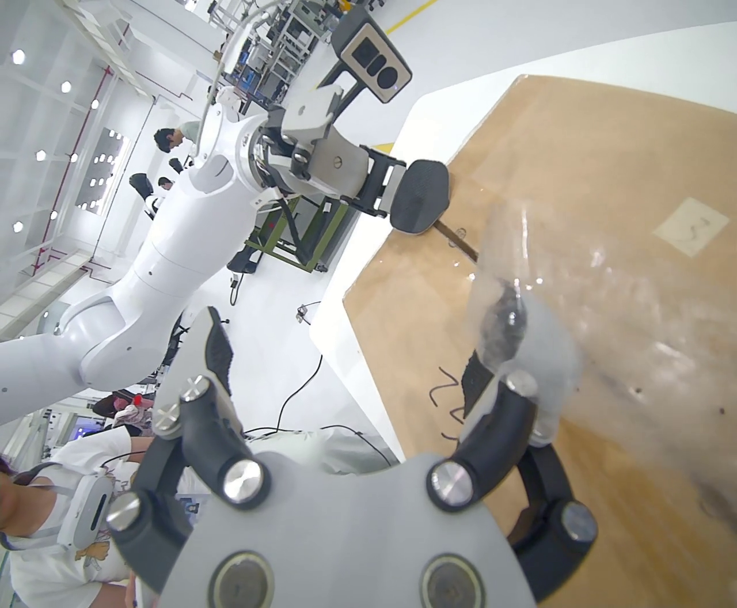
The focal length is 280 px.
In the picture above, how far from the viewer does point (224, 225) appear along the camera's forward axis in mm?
297

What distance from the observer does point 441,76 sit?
166.0 centimetres

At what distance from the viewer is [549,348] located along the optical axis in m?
0.072

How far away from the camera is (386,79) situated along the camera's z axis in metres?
0.220

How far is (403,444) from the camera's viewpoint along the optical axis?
7.07 inches

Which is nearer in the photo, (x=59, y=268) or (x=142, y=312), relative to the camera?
(x=142, y=312)

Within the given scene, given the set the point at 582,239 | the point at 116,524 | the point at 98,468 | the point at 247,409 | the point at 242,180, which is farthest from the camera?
the point at 247,409

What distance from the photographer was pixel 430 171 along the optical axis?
0.686 feet

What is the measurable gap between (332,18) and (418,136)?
14.828 ft

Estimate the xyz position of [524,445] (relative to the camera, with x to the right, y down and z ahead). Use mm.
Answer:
(39, 36, 60)

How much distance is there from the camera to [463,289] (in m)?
0.174

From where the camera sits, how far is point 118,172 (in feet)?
16.432

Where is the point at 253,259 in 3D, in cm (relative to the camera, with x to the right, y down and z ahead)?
(-117.9, -36.2, 318.9)

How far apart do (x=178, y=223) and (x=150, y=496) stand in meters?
0.289

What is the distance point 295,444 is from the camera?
75.6 cm

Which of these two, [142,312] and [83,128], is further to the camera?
[83,128]

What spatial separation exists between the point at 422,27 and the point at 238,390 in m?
3.459

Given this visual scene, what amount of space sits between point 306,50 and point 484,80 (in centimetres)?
544.4

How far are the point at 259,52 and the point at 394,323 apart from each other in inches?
237.96

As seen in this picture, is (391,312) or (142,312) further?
(142,312)

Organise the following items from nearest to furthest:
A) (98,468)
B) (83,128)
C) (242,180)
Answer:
(242,180) < (98,468) < (83,128)

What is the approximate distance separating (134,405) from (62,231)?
4.258m

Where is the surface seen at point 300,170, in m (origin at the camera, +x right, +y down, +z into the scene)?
(-0.039, -0.088, 0.197)
